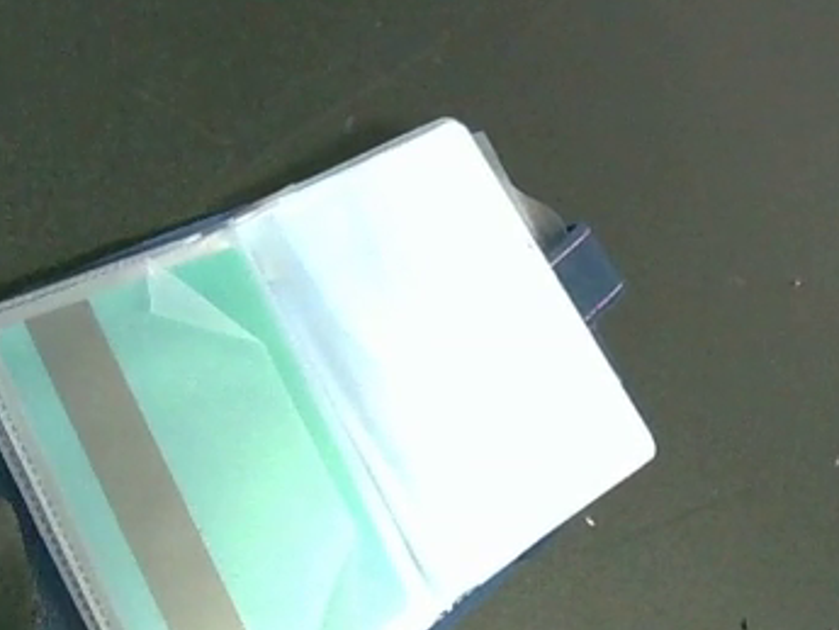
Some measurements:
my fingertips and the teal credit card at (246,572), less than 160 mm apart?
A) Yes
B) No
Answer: A
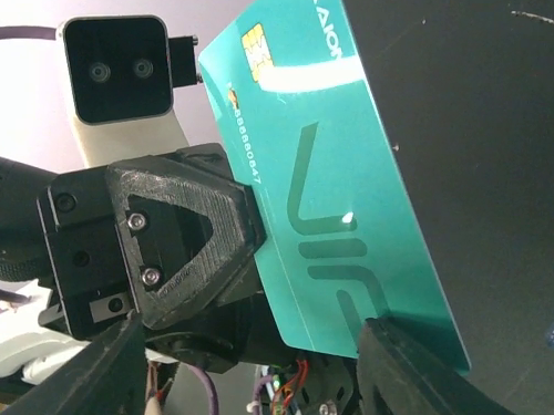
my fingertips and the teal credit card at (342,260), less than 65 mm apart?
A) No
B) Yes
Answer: B
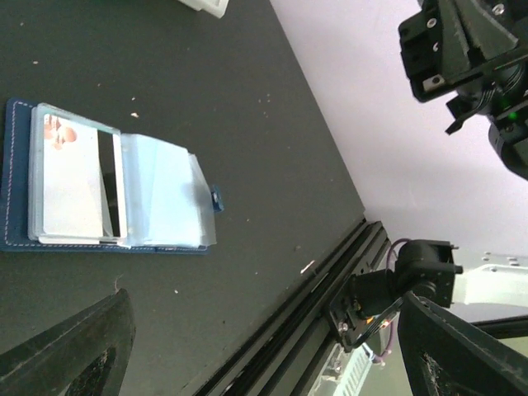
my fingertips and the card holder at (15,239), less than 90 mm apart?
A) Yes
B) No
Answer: B
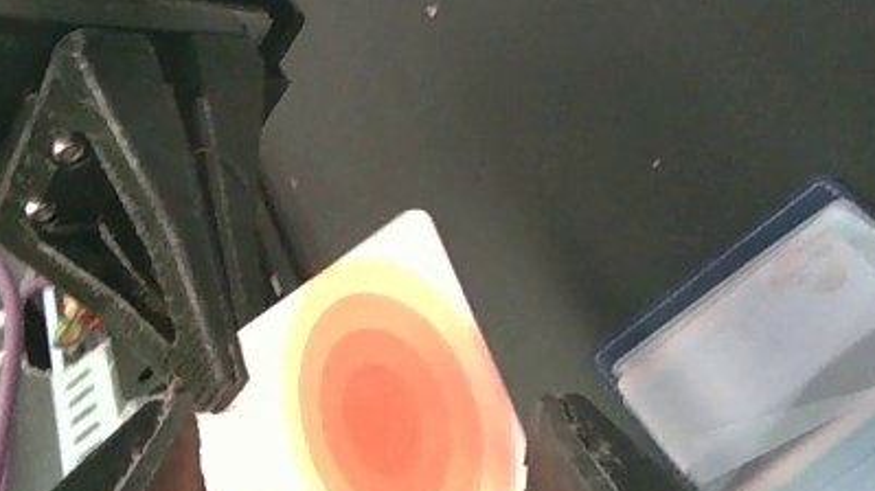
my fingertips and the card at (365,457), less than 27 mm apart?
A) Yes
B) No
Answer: B
